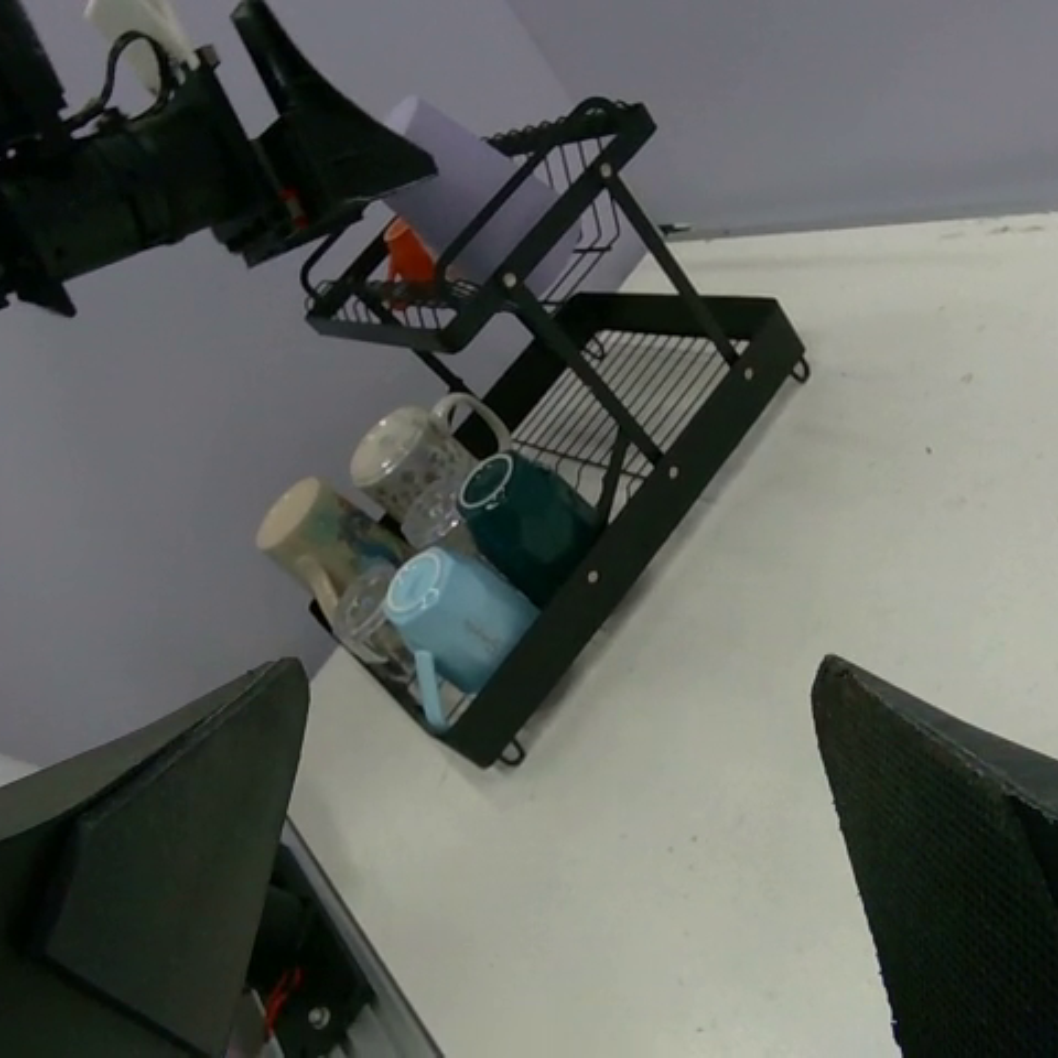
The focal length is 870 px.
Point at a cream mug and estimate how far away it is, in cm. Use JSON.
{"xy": [406, 452], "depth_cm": 69.6}
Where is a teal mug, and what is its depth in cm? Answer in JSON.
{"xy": [534, 527], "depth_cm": 58.0}
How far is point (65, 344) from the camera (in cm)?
70.8
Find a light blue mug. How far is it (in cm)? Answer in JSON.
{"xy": [461, 618], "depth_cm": 56.0}
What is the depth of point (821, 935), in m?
0.415
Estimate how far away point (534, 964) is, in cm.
50.5
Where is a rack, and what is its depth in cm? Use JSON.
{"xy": [662, 373], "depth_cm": 76.7}
